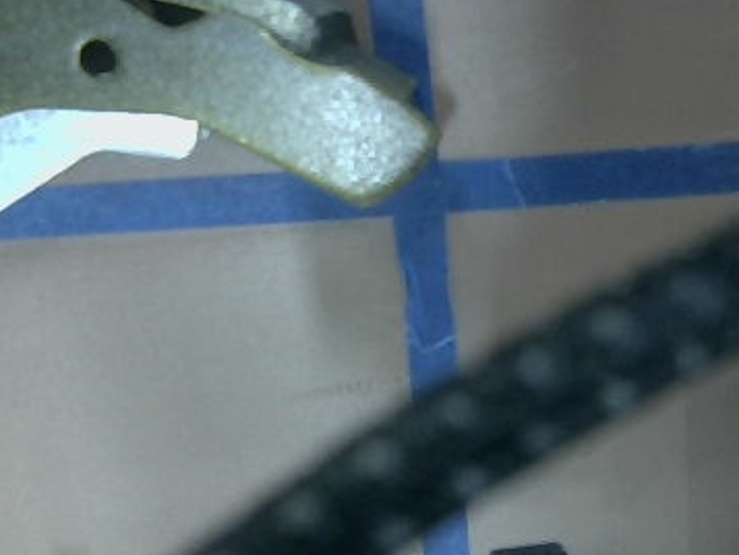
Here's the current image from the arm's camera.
Would you say point [143, 218] or point [251, 96] is farther from the camera? -> Point [143, 218].
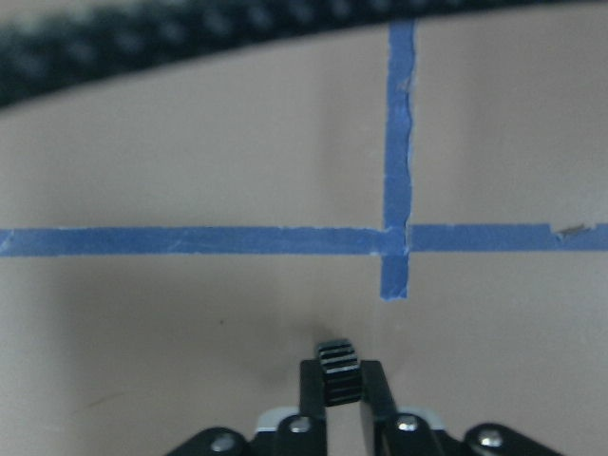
Would you say point [384, 412] or point [51, 299] is farther from the camera? -> Point [51, 299].
